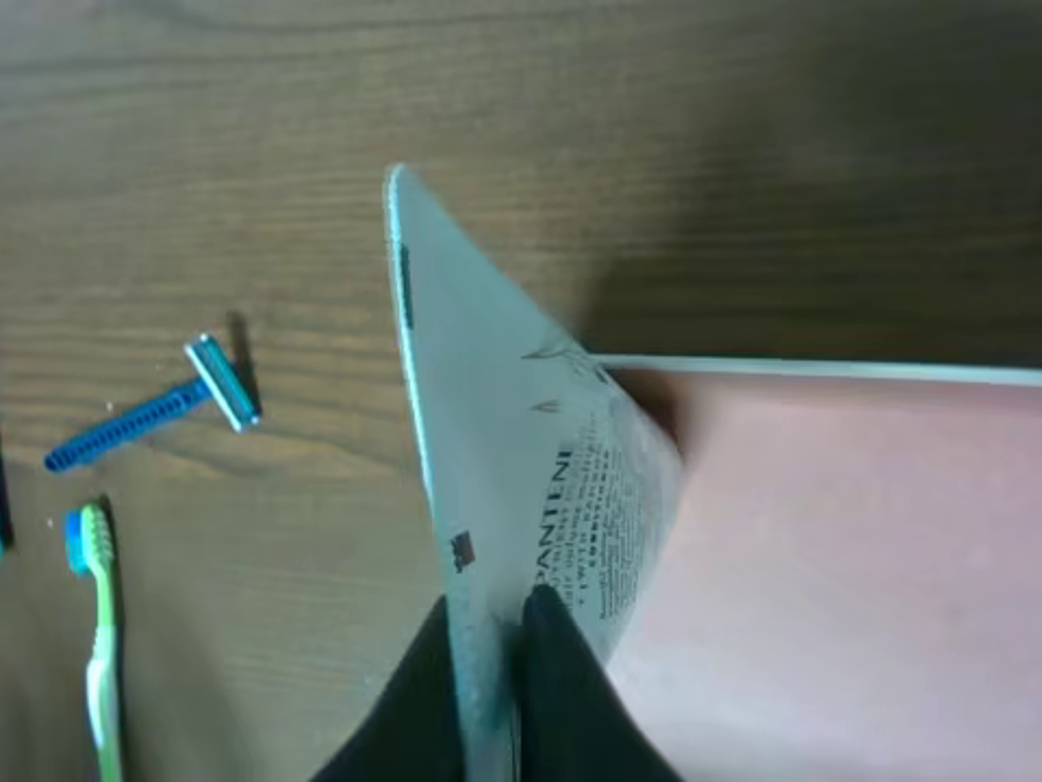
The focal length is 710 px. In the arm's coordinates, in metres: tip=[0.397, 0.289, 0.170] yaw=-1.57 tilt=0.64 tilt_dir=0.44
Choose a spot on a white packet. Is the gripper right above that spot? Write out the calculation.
White packet: at (550, 459)
Where the gripper would land: (644, 546)
Error right in the image ≈ 0.003 m
Error up in the image ≈ 0.025 m
Image right, in the arm's axes = (cos(yaw), sin(yaw)) = (cos(-1.57), sin(-1.57)) = (0.001, -1.000)
Image up, in the arm's axes = (-sin(yaw), cos(yaw)) = (1.000, 0.001)
Move = error right · image right + error up · image up = 0.003 · (0.001, -1.000) + 0.025 · (1.000, 0.001) = (0.025, -0.003) m
Goal = tip + move = (0.397, 0.289) + (0.025, -0.003) = (0.422, 0.286) m
Distance to move = √(0.025² + (-0.003)²) = 0.025 m
Lined up (within 0.02 m)? 0.025 ≥ 0.02, so no
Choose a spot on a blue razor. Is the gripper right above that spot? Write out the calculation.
Blue razor: at (215, 387)
Where the gripper would land: (644, 546)
Error right in the image ≈ -0.178 m
Error up in the image ≈ 0.063 m
Image right, in the arm's axes = (cos(yaw), sin(yaw)) = (cos(-1.57), sin(-1.57)) = (0.001, -1.000)
Image up, in the arm's axes = (-sin(yaw), cos(yaw)) = (1.000, 0.001)
Move = error right · image right + error up · image up = -0.178 · (0.001, -1.000) + 0.063 · (1.000, 0.001) = (0.063, 0.178) m
Goal = tip + move = (0.397, 0.289) + (0.063, 0.178) = (0.460, 0.467) m
Distance to move = √(0.063² + 0.178²) = 0.189 m
Lined up (within 0.02 m)? 0.189 ≥ 0.02, so no
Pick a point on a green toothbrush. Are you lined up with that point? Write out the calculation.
Green toothbrush: at (85, 522)
Where the gripper would land: (644, 546)
Error right in the image ≈ -0.251 m
Error up in the image ≈ 0.004 m
Image right, in the arm's axes = (cos(yaw), sin(yaw)) = (cos(-1.57), sin(-1.57)) = (0.001, -1.000)
Image up, in the arm's axes = (-sin(yaw), cos(yaw)) = (1.000, 0.001)
Move = error right · image right + error up · image up = -0.251 · (0.001, -1.000) + 0.004 · (1.000, 0.001) = (0.004, 0.251) m
Goal = tip + move = (0.397, 0.289) + (0.004, 0.251) = (0.401, 0.540) m
Distance to move = √(0.004² + 0.251²) = 0.251 m
Lined up (within 0.02 m)? 0.251 ≥ 0.02, so no
